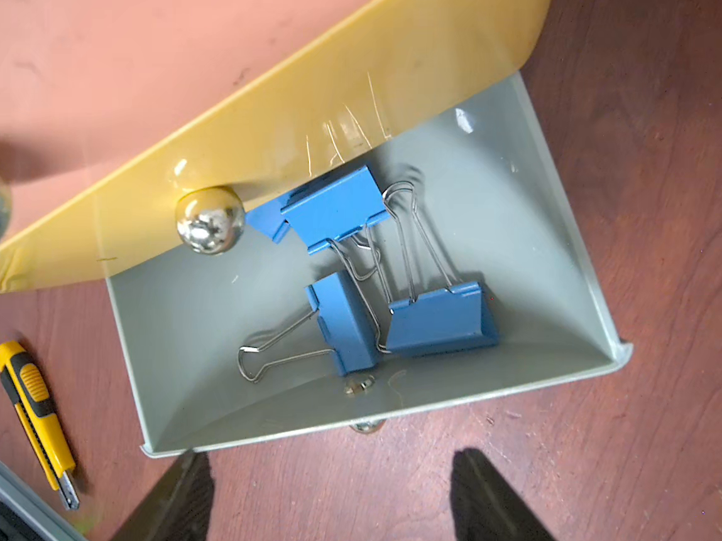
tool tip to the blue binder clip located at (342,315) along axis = 5.0 inches
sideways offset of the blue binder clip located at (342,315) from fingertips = Right by 0.1 inches
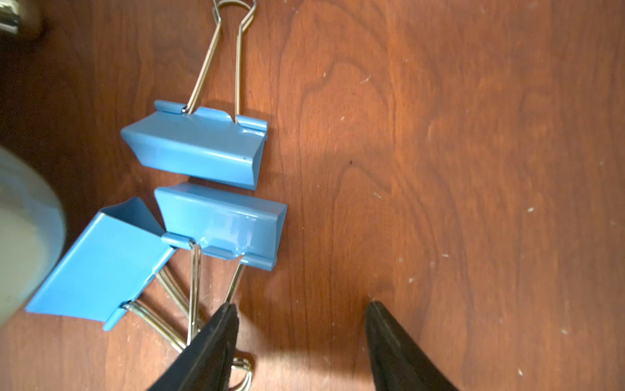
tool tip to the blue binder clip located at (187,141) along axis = 0.8 inches
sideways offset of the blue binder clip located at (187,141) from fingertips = Left by 1.8 inches
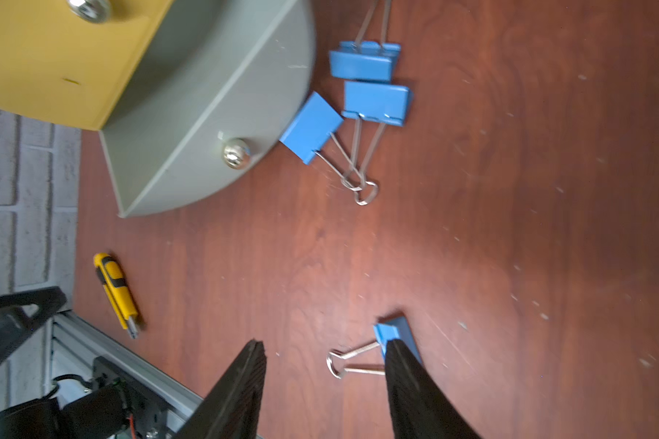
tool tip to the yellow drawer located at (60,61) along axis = 5.4 inches
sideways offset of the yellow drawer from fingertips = Left by 7.5 inches
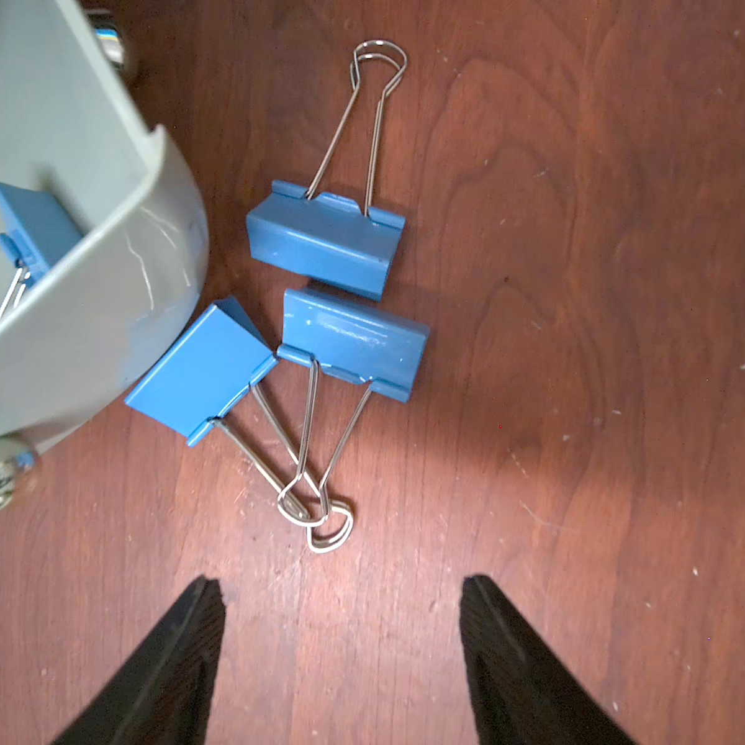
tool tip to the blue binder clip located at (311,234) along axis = 3.3 inches
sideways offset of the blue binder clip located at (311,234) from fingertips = Left by 0.5 inches
